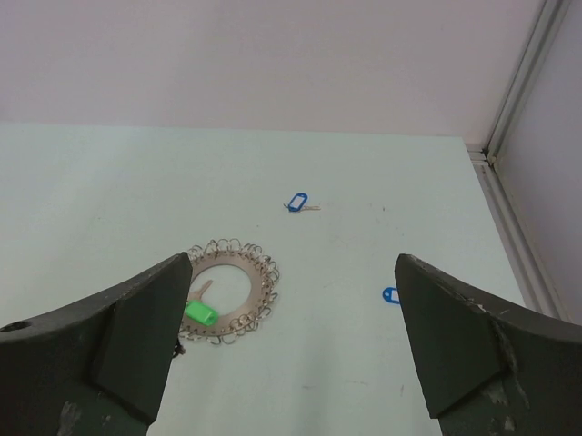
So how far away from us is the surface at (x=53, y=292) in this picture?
19.5 inches
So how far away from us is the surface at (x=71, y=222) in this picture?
23.4 inches
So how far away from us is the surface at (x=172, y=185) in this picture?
25.9 inches
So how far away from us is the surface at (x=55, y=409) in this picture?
2.7 inches
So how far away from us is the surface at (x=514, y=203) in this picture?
24.7 inches
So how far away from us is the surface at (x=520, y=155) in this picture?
25.4 inches
